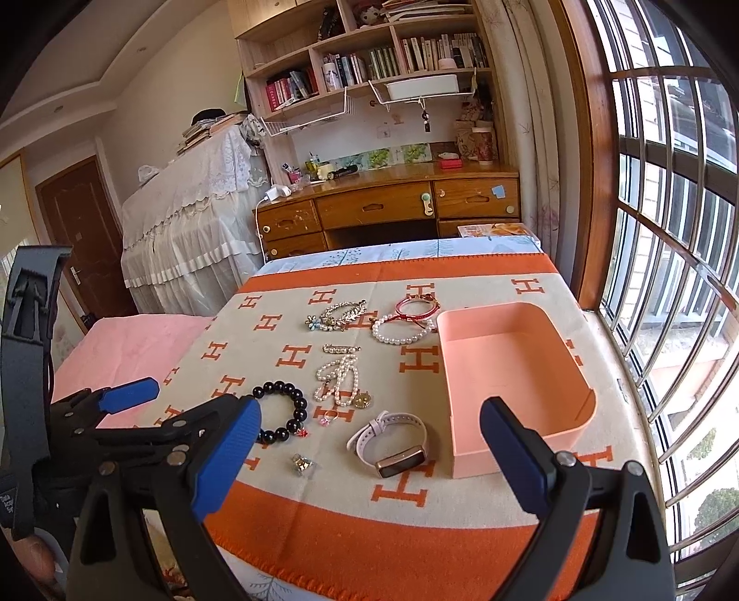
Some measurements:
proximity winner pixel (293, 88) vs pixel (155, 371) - Pixel (155, 371).
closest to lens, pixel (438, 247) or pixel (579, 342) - Pixel (579, 342).
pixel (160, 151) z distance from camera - 136.7 cm.
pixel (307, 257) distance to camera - 67.9 cm.
